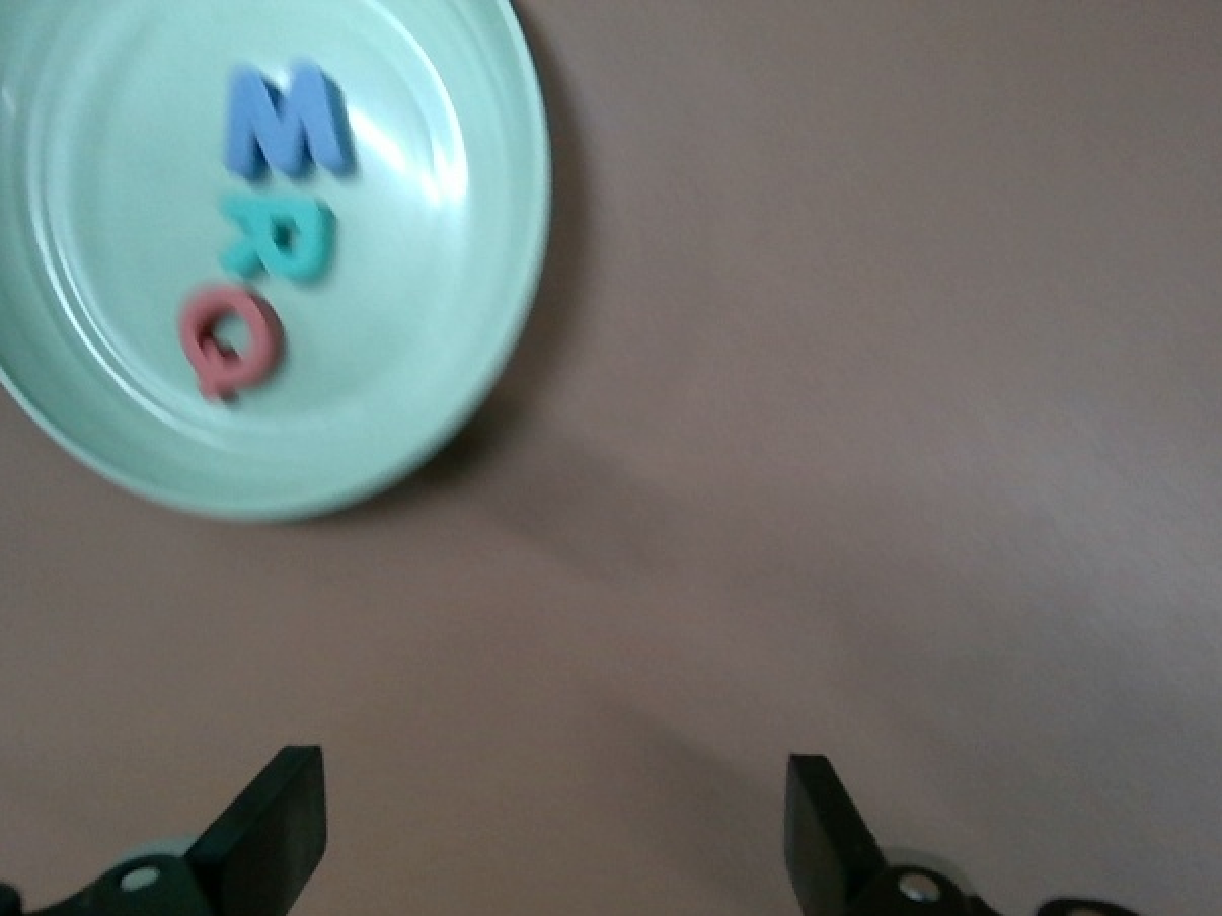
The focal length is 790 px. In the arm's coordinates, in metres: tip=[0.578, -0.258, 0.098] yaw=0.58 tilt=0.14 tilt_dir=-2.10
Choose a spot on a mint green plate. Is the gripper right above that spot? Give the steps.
Mint green plate: pixel (94, 181)
Where the gripper would land: (612, 637)
Offset right in the image ≈ -0.168 m
Offset up in the image ≈ 0.153 m
Image right, in the arm's axes = (cos(yaw), sin(yaw)) = (cos(0.58), sin(0.58)) = (0.836, 0.548)
Image up, in the arm's axes = (-sin(yaw), cos(yaw)) = (-0.548, 0.836)
Move = offset right × image right + offset up × image up = -0.168 × (0.836, 0.548) + 0.153 × (-0.548, 0.836) = (-0.224, 0.036) m
New position = tip + move = (0.578, -0.258) + (-0.224, 0.036) = (0.354, -0.222) m
Length of the move = √((-0.224)² + 0.036²) = 0.227 m
Lined up (within 0.02 m)? 0.227 ≥ 0.02, so no
